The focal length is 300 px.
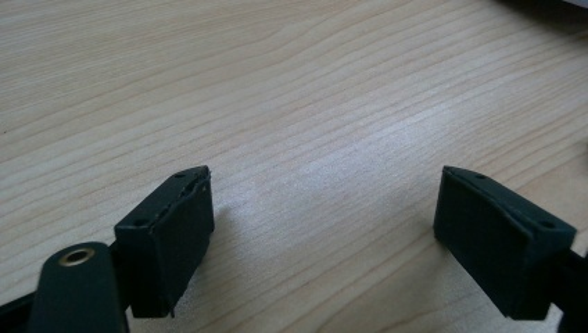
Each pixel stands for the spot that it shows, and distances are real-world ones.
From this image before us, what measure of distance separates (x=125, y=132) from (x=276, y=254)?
0.262ft

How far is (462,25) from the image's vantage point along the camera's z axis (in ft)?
0.504

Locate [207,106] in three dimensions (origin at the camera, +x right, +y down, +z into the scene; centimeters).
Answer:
(-3.7, -2.6, 12.9)

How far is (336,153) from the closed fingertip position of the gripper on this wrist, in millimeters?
14

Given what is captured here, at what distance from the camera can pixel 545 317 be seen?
0.063m

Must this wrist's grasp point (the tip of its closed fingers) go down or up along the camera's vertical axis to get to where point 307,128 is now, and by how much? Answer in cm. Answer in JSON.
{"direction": "up", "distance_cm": 2.2}

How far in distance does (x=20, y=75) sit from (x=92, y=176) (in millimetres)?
73

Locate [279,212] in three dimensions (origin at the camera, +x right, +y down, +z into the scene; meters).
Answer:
(-0.005, 0.016, 0.106)

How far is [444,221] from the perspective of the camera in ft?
0.284

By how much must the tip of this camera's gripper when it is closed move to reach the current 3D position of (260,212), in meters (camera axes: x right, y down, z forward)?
(-0.022, 0.010, -0.007)

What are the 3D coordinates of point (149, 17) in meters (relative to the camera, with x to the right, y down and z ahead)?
(-0.076, -0.079, 0.158)

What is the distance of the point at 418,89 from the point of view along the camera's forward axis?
13.3 cm

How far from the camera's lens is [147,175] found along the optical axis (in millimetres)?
113

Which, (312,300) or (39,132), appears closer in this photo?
(312,300)

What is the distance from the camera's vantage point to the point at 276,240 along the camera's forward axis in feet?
0.331

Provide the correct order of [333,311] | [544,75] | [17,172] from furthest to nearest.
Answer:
[544,75], [17,172], [333,311]

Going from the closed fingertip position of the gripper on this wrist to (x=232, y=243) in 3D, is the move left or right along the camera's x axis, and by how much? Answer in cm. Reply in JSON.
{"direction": "left", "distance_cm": 3.1}

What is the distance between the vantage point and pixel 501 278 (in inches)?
2.61

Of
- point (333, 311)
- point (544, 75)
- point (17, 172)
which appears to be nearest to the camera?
point (333, 311)

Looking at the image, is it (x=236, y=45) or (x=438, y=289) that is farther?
(x=236, y=45)

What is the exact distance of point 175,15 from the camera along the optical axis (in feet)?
0.520

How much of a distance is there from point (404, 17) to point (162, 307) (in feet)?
0.548

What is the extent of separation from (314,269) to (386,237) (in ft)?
0.088

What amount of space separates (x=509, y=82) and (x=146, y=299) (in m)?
0.162

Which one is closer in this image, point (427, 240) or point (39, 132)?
point (427, 240)

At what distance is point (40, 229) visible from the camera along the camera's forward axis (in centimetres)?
10.3

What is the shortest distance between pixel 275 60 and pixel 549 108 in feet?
0.399
